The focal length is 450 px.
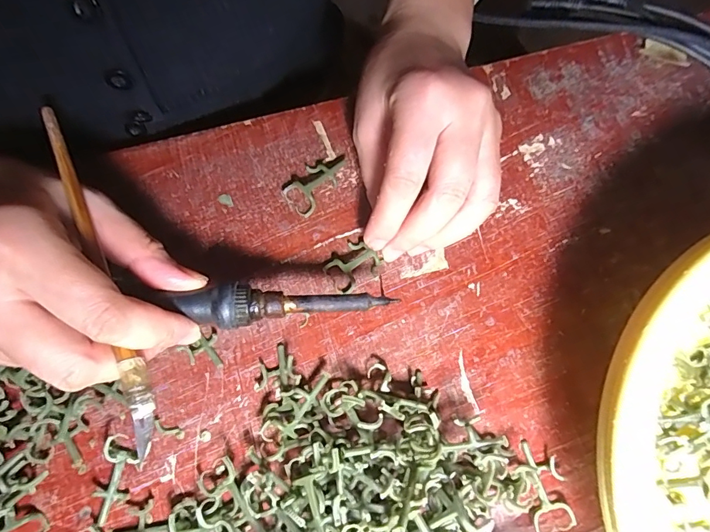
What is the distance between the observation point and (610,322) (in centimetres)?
25.7

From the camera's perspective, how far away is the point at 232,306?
20.6 cm

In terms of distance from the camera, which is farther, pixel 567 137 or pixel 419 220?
pixel 567 137

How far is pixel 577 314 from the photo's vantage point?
25.7 cm

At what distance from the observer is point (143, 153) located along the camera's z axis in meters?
0.27

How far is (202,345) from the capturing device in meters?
0.24

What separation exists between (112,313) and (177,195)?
116 millimetres

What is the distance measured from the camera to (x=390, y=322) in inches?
9.90

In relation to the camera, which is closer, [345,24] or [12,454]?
[12,454]

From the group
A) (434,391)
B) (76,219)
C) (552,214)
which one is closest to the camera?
(76,219)

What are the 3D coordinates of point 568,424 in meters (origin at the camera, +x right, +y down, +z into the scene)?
(0.115, 0.085, 0.241)

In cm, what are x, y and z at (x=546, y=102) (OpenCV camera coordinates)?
(12.6, -10.7, 29.4)

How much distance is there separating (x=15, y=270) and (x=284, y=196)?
142 millimetres

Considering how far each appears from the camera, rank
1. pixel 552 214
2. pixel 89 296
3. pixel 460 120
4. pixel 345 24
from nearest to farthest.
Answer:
pixel 89 296 → pixel 460 120 → pixel 552 214 → pixel 345 24

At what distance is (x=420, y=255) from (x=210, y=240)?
0.12m

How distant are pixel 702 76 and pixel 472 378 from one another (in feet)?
0.85

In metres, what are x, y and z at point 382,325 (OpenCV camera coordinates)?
(0.015, 0.033, 0.251)

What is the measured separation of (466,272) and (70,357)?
198mm

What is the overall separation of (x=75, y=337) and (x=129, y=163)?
0.14 m

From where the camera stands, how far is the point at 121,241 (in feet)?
0.66

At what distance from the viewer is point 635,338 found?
175mm

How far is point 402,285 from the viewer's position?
0.26 meters
